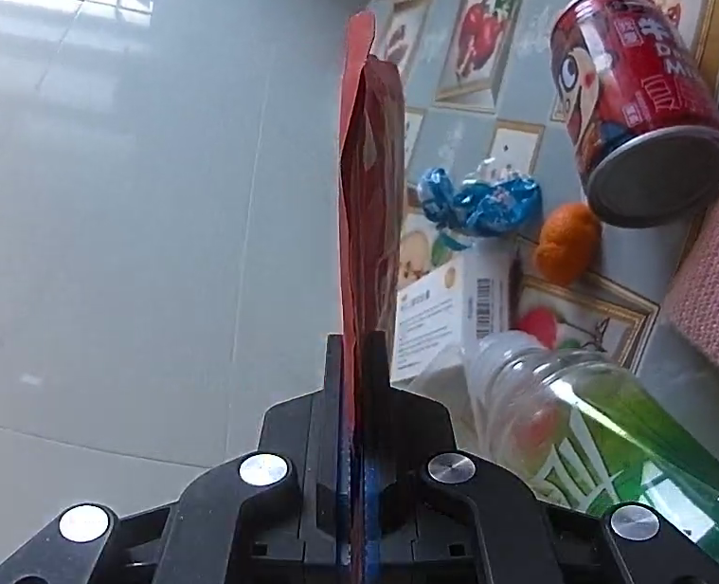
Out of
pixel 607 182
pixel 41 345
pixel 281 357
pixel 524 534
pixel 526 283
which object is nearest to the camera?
pixel 524 534

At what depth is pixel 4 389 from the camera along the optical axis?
0.486m

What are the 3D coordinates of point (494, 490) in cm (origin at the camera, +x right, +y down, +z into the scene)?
(1.9, 2.9, 7.9)

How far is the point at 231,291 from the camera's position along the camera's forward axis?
62.1cm

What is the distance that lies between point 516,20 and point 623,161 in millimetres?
251

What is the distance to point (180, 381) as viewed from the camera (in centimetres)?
56.1

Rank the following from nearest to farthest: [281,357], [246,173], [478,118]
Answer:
[478,118]
[281,357]
[246,173]

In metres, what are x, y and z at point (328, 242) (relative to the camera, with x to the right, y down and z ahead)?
(-0.037, -0.058, 0.688)

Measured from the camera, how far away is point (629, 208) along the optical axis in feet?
0.718

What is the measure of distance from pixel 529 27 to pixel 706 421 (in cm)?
29.8

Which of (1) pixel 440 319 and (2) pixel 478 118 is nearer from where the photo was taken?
(1) pixel 440 319

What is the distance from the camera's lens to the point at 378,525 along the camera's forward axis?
79mm

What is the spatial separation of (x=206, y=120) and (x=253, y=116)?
0.064 meters

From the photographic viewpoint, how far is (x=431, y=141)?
512mm

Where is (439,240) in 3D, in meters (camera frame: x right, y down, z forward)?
(0.064, -0.041, 0.466)

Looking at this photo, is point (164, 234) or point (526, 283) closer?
point (526, 283)

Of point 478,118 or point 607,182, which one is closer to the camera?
point 607,182

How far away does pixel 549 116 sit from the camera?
33.8 centimetres

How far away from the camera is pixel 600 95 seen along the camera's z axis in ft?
0.651

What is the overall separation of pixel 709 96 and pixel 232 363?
504 millimetres

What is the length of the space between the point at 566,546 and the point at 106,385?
537 mm

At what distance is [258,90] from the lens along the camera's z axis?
0.749 m

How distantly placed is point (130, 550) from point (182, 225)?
594mm
